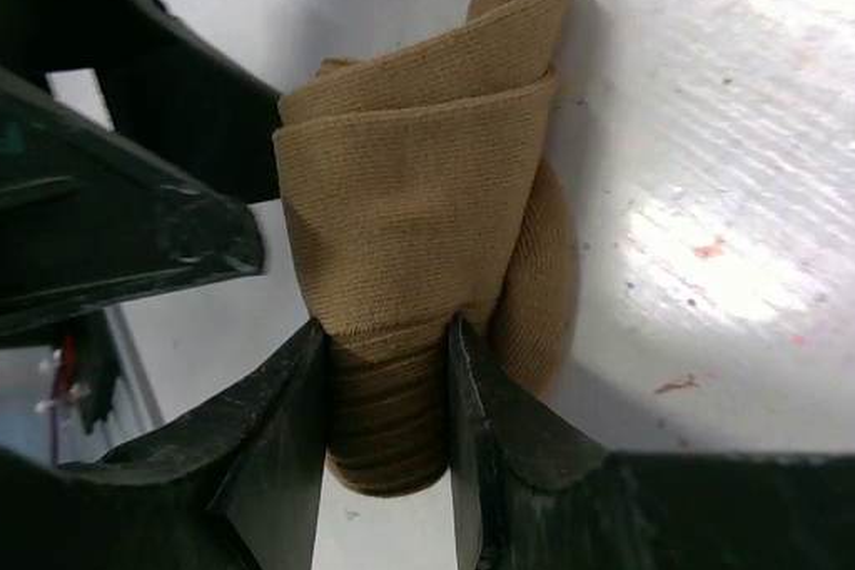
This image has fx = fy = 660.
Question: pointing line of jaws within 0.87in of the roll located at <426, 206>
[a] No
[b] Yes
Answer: a

